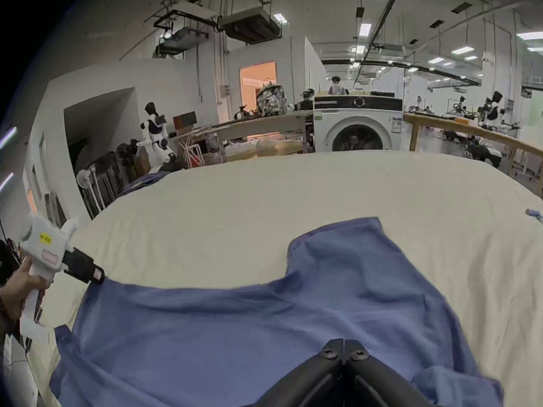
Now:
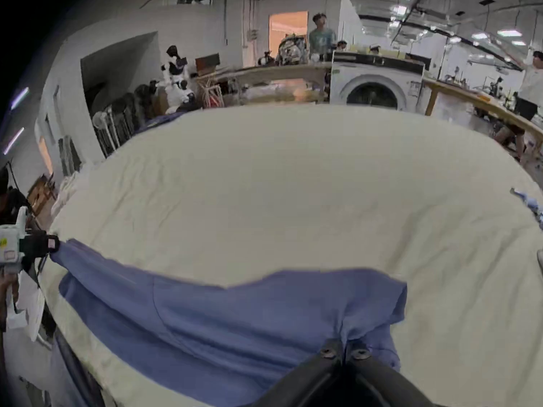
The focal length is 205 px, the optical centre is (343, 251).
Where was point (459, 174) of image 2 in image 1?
[483, 209]
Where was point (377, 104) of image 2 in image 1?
[360, 148]
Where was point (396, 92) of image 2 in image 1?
[379, 132]
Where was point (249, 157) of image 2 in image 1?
[255, 222]
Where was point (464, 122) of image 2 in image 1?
[436, 149]
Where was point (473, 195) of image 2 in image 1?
[504, 229]
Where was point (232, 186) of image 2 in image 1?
[245, 264]
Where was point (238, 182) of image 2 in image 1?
[251, 257]
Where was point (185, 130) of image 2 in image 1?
[171, 192]
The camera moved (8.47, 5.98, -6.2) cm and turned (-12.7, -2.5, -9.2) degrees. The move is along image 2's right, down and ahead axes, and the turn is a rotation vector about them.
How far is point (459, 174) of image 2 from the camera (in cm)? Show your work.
In image 1: (483, 209)
Lens distortion: too large to triangulate
Estimated depth ≈ 43.9 cm
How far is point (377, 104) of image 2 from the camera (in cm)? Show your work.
In image 1: (360, 148)
Lens distortion: too large to triangulate
Estimated depth ≈ 116.8 cm
